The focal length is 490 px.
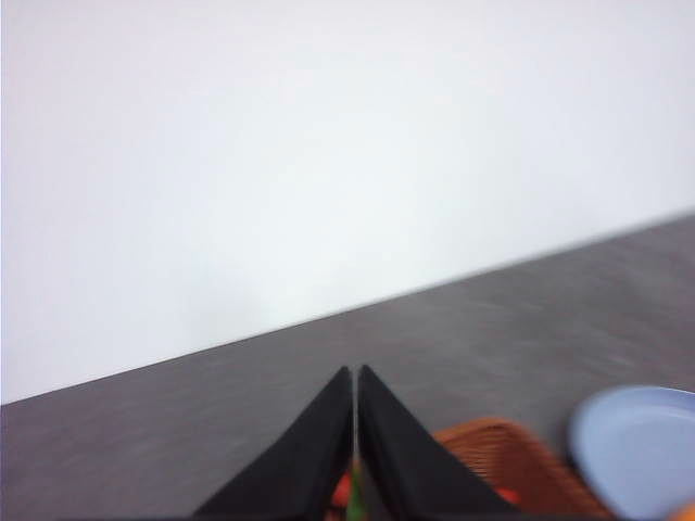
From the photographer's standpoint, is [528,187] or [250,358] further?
[528,187]

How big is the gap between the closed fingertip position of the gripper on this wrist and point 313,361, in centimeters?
59.3

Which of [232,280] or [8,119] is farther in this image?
[232,280]

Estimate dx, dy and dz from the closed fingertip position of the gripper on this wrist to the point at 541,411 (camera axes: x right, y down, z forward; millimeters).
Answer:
(213, 145, 448)

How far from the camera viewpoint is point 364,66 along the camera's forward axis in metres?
0.671

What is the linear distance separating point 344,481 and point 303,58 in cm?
50.3

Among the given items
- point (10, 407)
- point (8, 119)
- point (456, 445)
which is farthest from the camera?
point (10, 407)

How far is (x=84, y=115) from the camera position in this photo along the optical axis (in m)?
0.579

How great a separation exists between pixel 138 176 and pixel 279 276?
241 mm

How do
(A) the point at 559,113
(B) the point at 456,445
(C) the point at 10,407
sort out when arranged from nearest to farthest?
(B) the point at 456,445 < (C) the point at 10,407 < (A) the point at 559,113

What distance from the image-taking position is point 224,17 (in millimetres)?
591

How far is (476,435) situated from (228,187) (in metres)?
0.439

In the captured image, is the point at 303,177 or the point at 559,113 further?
the point at 559,113

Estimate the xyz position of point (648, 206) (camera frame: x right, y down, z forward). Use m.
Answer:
(0.581, -0.108, 0.983)

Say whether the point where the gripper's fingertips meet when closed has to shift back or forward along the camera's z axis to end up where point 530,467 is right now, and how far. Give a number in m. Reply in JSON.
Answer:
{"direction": "forward", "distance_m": 0.322}

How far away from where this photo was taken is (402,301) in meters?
0.830

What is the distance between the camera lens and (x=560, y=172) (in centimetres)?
86.9

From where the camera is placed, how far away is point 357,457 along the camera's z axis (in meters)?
0.452

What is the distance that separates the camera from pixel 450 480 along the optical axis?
0.074 m

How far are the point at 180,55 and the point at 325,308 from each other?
1.377 ft

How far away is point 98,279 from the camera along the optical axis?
657 millimetres

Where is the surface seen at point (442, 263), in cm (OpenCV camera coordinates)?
(15.1, 0.4, 85.7)

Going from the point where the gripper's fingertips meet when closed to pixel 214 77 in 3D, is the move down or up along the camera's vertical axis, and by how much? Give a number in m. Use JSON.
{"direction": "up", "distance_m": 0.256}

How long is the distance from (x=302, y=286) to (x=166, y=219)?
22.5 cm

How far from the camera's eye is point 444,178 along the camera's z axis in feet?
2.585

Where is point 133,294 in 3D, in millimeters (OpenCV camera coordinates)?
(-306, 46, 682)

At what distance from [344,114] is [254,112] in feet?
0.409
